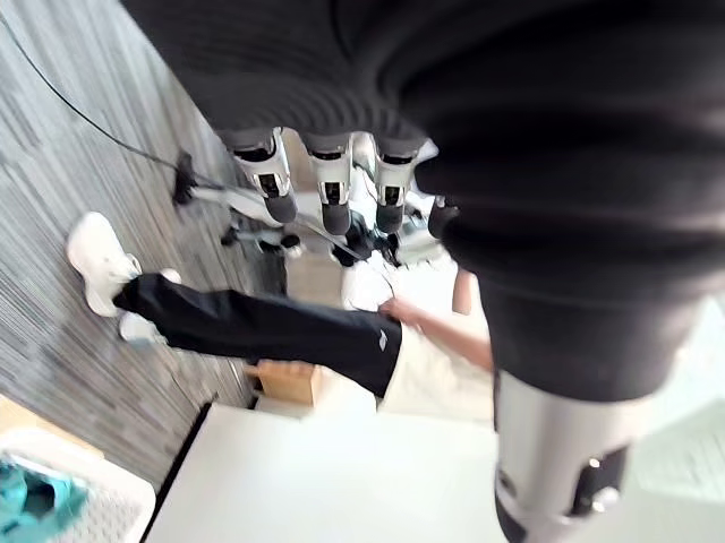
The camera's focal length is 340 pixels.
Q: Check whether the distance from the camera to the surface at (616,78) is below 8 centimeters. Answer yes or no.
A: Yes.
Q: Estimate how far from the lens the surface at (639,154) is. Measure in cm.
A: 4.2
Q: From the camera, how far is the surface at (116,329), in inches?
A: 41.0
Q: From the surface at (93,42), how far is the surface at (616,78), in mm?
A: 1187
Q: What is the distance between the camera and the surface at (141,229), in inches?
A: 41.7
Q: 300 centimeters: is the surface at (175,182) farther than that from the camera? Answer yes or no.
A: No.
